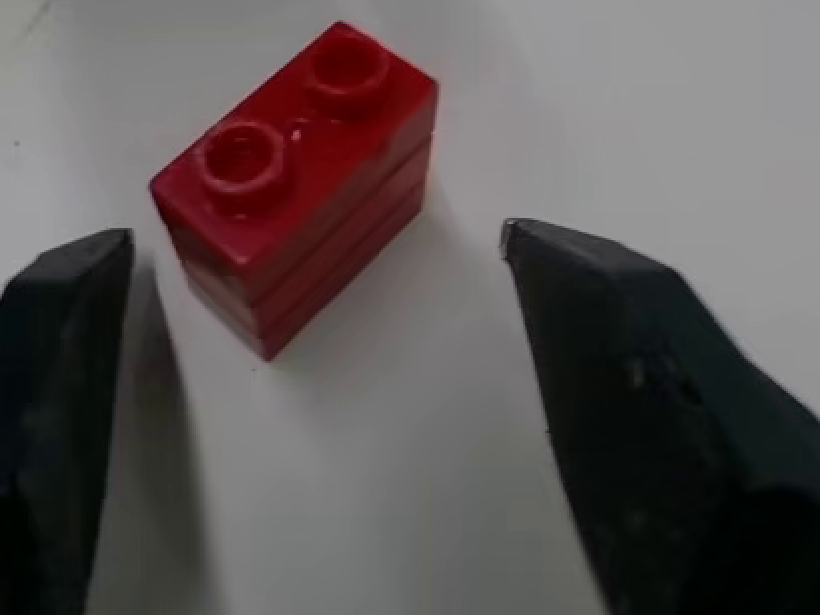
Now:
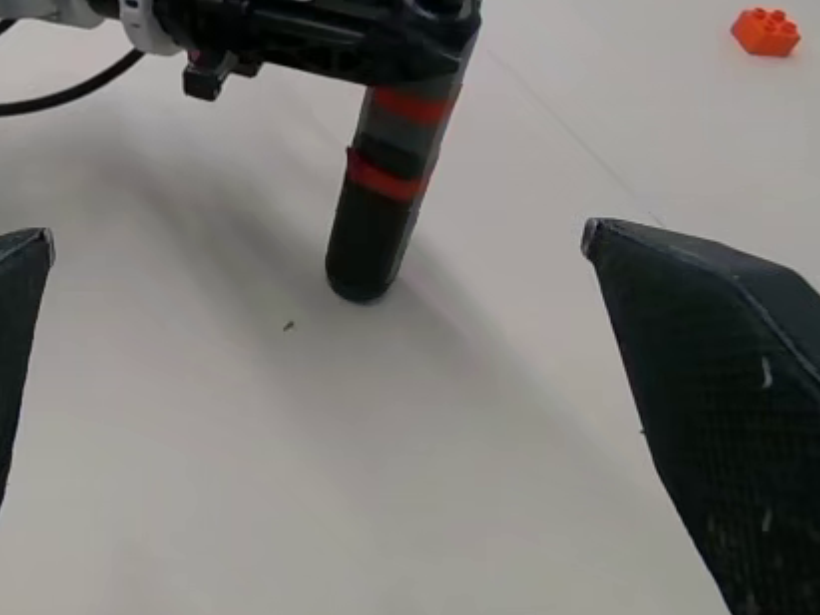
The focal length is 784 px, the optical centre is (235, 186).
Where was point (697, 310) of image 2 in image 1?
on the gripper
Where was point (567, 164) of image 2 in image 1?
out of view
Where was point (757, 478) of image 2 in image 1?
on the gripper
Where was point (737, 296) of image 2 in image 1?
on the gripper
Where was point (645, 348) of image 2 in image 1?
on the gripper
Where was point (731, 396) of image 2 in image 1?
on the gripper
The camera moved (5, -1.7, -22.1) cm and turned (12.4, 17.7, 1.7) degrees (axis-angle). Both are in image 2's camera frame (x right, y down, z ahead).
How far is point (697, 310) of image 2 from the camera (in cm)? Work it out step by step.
Match in image 1: it moves with the camera, so can't triangulate
Estimated depth: about 7.7 cm
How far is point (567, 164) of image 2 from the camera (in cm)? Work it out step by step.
Match in image 1: out of view, so can't triangulate
Estimated depth: about 42.8 cm
